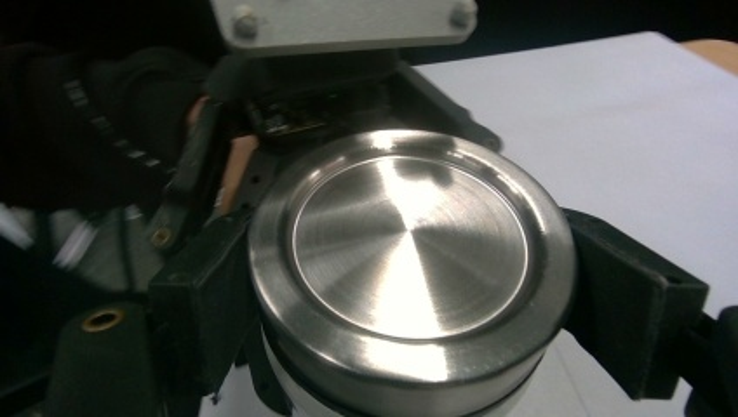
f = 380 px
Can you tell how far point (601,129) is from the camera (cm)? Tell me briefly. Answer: I'd say 34.6 centimetres.
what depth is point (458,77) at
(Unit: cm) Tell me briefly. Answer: Point (458,77) sits about 43.9 centimetres away.
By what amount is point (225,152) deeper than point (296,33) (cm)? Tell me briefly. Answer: That's about 4.8 centimetres.
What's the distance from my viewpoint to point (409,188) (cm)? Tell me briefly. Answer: Roughly 8.5 centimetres from the viewpoint.
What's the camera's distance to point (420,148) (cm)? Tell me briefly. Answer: I'd say 9.2 centimetres.
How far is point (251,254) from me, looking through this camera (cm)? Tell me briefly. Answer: 7.4 centimetres, roughly.
